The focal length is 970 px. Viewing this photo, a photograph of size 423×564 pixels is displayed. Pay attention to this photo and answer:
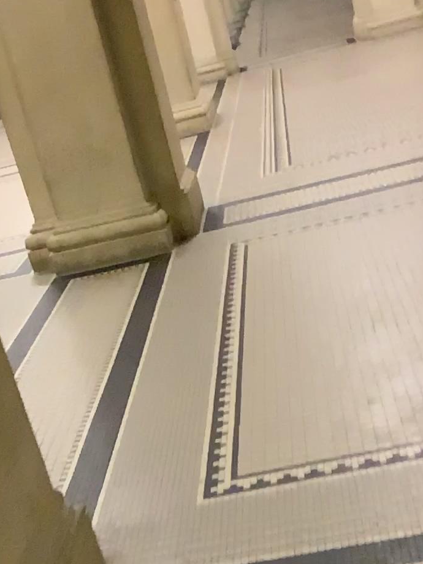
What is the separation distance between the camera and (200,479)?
2880 millimetres

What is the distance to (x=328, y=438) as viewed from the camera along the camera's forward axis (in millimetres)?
2937

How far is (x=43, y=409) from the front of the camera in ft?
12.0

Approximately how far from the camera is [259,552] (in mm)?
2444

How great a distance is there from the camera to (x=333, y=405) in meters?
3.14

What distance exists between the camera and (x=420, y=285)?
401cm

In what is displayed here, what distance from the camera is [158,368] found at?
3.81 meters
